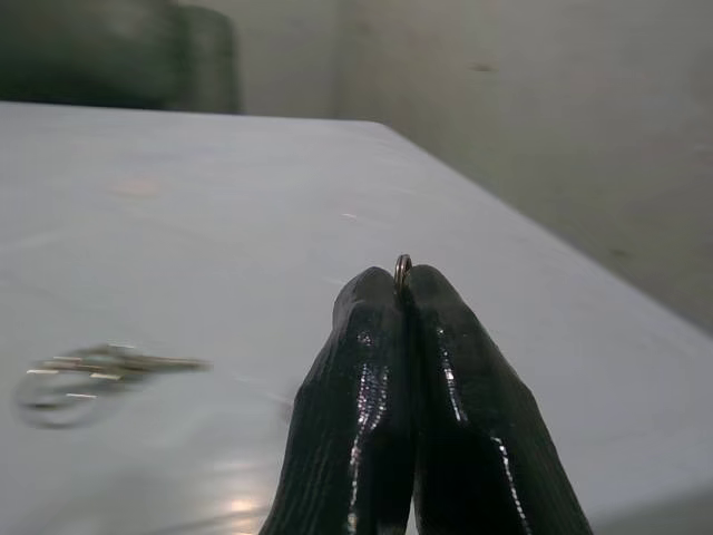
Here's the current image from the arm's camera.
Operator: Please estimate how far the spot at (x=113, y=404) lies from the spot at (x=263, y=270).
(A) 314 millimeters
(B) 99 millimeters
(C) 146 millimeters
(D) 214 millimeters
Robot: C
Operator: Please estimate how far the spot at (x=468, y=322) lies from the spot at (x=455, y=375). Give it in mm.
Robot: 11 millimeters.
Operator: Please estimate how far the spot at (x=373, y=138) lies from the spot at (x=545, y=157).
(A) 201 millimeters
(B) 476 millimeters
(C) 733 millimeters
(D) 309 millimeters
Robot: D
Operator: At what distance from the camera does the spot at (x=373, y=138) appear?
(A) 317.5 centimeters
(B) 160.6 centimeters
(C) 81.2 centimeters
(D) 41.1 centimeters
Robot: C
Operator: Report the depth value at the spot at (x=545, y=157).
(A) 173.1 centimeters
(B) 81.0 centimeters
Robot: B
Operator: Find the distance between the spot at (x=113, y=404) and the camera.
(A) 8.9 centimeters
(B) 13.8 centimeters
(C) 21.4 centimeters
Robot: C
